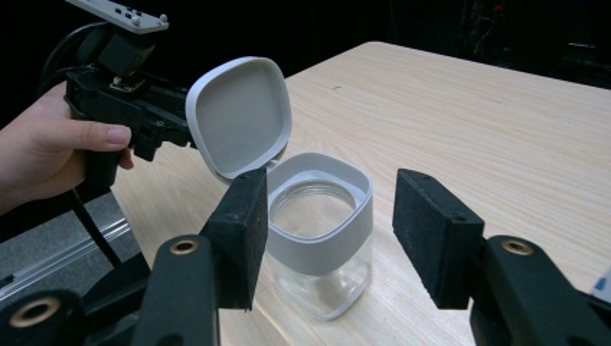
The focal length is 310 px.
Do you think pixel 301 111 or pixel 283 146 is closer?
pixel 283 146

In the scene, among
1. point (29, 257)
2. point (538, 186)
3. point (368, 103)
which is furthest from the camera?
point (29, 257)

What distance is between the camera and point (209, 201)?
14.43 inches

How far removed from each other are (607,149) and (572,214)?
0.123m

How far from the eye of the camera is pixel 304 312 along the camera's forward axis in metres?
0.248

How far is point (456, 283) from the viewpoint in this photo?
0.075m

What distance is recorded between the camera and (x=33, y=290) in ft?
3.592

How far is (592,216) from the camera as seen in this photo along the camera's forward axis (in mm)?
283

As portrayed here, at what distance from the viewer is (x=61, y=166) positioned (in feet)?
0.853

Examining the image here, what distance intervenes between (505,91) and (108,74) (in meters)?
0.506

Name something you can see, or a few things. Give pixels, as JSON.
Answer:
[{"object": "glass", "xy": [317, 244]}]

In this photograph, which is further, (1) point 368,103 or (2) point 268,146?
(1) point 368,103

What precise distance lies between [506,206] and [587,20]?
1788 mm

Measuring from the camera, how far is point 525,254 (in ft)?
0.211

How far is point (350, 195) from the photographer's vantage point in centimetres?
22.6

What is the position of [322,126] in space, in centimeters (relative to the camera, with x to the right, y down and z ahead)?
(2.6, -6.9, 45.7)

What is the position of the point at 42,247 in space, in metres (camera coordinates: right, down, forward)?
(-1.048, 0.294, 1.242)

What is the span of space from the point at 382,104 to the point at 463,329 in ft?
1.105
